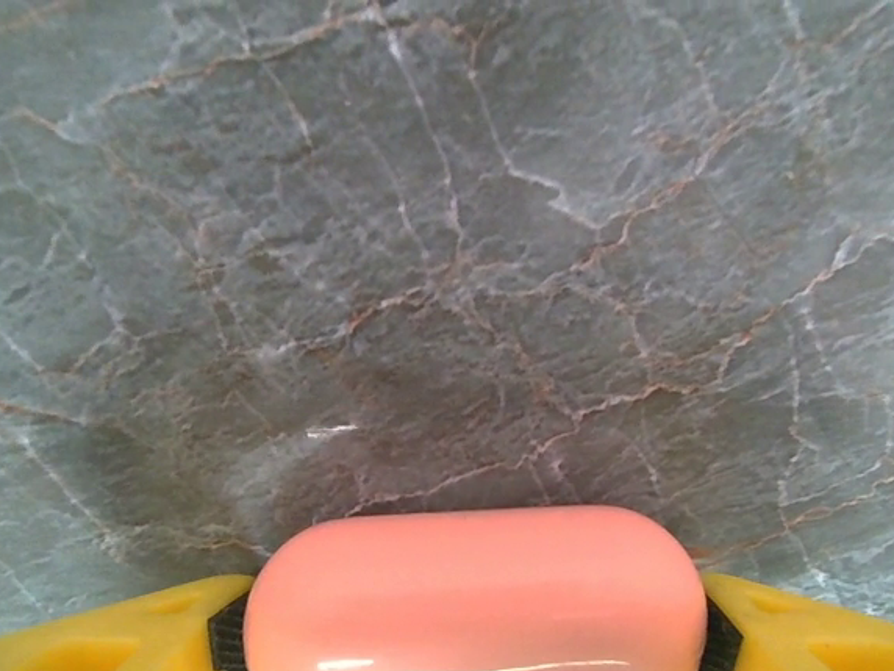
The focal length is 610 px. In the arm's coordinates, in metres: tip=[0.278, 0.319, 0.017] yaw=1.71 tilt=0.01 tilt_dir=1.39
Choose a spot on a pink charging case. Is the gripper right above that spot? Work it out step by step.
Pink charging case: at (474, 602)
Where the gripper would land: (469, 600)
Offset right in the image ≈ 0.000 m
Offset up in the image ≈ 0.016 m
Image right, in the arm's axes = (cos(yaw), sin(yaw)) = (cos(1.71), sin(1.71)) = (-0.139, 0.990)
Image up, in the arm's axes = (-sin(yaw), cos(yaw)) = (-0.990, -0.139)
Move = offset right × image right + offset up × image up = 0.000 × (-0.139, 0.990) + 0.016 × (-0.990, -0.139) = (-0.016, -0.002) m
New position = tip + move = (0.278, 0.319) + (-0.016, -0.002) = (0.262, 0.317) m
Length of the move = √((-0.016)² + (-0.002)²) = 0.016 m
Lined up (within 0.02 m)? 0.016 < 0.02, so yes
